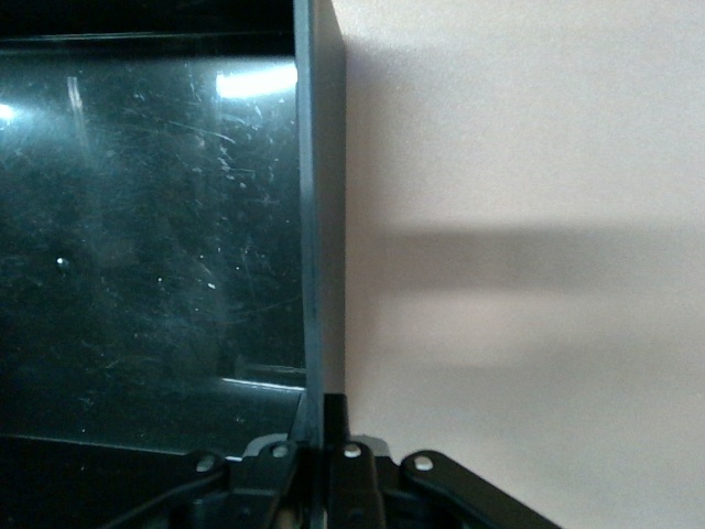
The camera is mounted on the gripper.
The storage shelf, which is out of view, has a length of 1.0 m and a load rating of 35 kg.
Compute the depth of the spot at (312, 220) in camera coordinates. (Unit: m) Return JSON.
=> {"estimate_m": 0.109}
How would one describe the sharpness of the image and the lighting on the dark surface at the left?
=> Slightly soft, with bright glare
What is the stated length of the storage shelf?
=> The stated length of the storage shelf is 1.0 m.
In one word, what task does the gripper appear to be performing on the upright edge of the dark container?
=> Grasping
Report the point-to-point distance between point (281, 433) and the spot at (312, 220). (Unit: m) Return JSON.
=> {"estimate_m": 0.162}
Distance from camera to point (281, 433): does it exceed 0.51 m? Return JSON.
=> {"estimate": false}
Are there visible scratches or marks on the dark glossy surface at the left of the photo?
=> Yes, the dark glossy surface bears visible scratches and marks.
